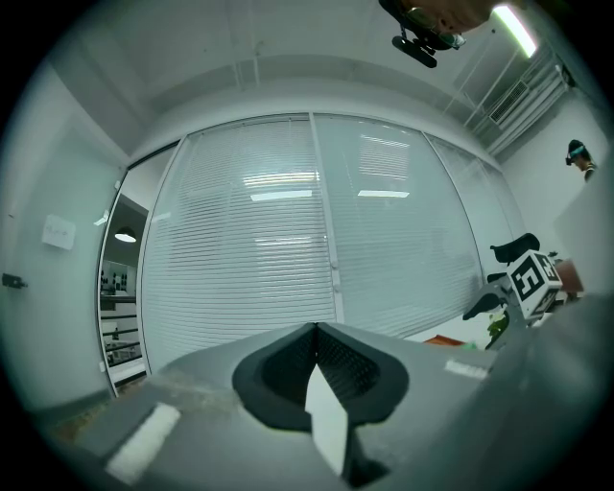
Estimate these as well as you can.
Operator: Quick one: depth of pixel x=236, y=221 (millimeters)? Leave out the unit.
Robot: 657
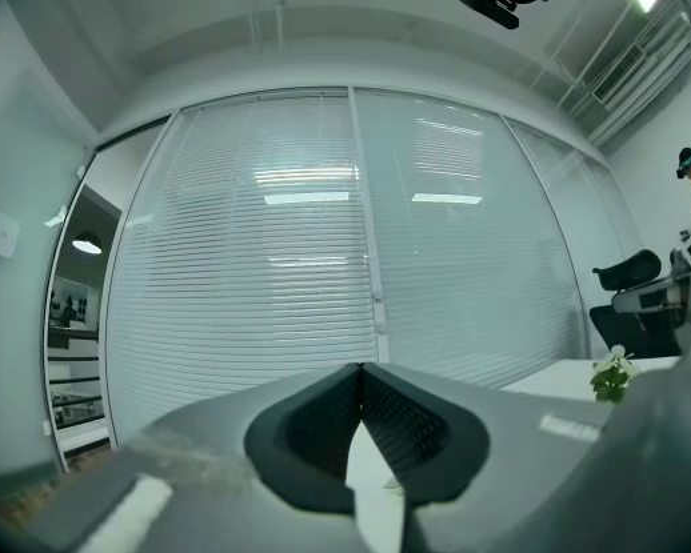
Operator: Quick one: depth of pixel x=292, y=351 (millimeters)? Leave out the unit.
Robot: 572
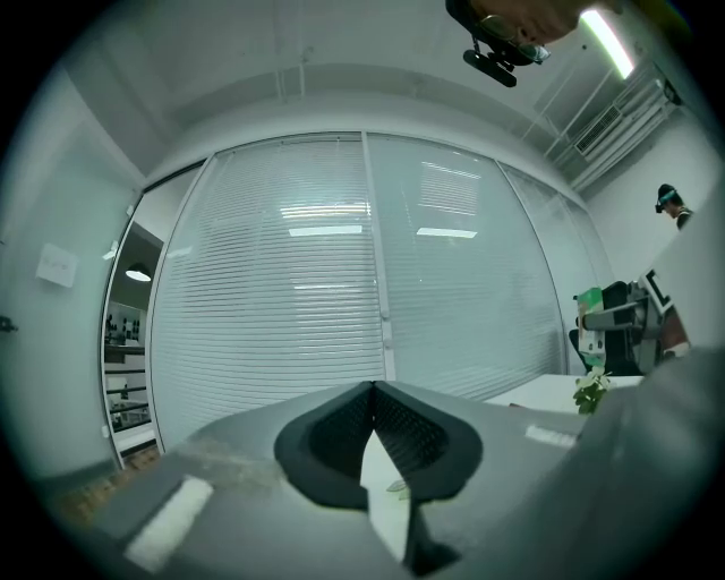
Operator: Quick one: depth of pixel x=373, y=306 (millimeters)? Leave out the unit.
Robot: 594
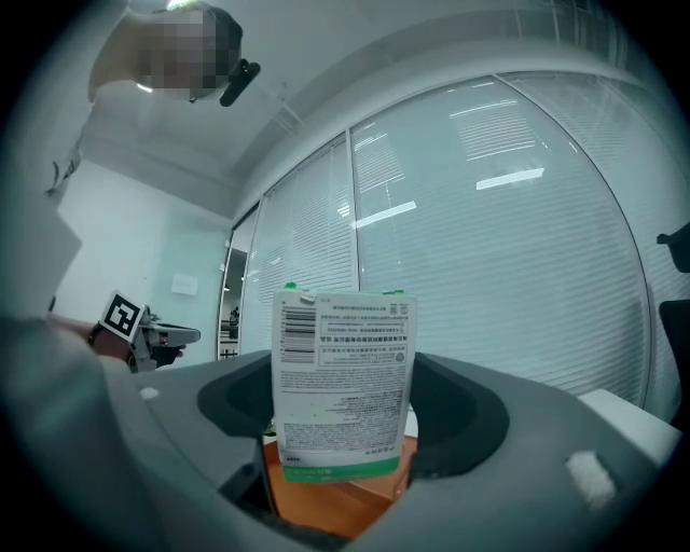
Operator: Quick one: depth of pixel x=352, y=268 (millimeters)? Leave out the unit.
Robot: 650
